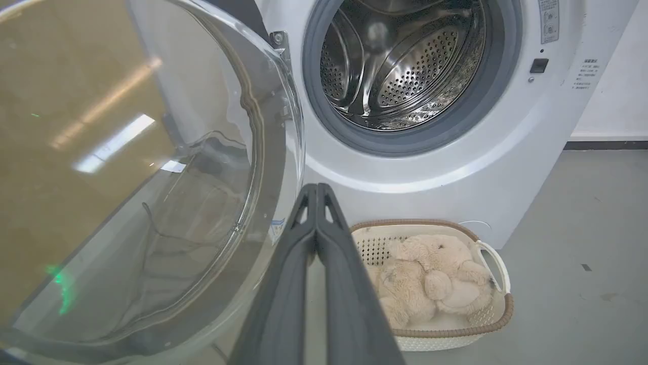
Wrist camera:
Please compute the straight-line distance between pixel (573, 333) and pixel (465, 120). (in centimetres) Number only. 52.2
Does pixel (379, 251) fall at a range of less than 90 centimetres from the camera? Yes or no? yes
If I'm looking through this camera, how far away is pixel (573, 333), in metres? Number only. 0.489
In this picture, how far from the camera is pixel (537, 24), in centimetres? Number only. 34.7
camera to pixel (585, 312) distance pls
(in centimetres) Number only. 52.0
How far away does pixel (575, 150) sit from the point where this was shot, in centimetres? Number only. 101.2
